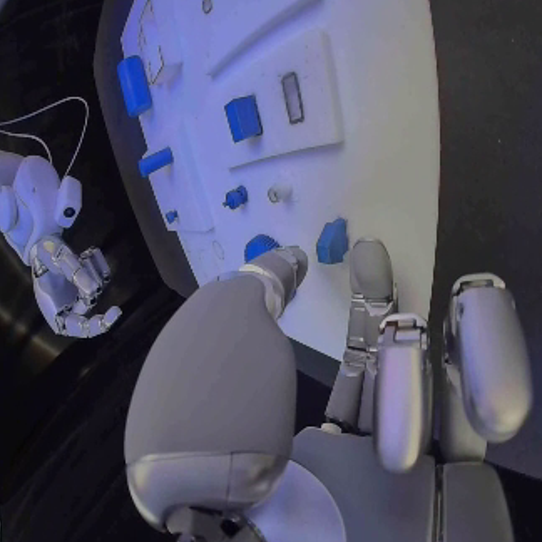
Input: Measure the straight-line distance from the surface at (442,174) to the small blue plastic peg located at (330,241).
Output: around 0.071 metres
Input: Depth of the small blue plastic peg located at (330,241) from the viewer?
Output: around 0.132 metres
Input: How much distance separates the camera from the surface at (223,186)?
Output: around 0.220 metres
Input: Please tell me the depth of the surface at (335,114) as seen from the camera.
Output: around 0.112 metres
